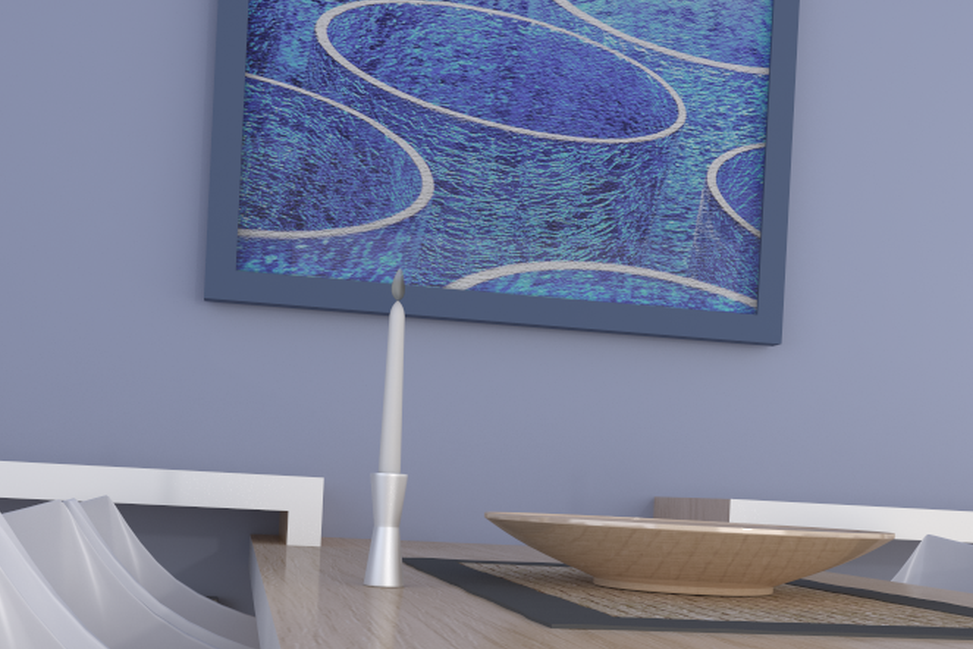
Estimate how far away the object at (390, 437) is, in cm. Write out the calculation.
Edge pixels: (396, 272), (382, 586)
Actual size ≈ 34.4 cm
Size in the image = √((396 − 382)² + (586 − 272)²) = 314 px
Focal length ≈ 1300 px
Distance = focal length × actual size ÷ size in the image = 1300 × 34.4 ÷ 314 = 142.4 cm
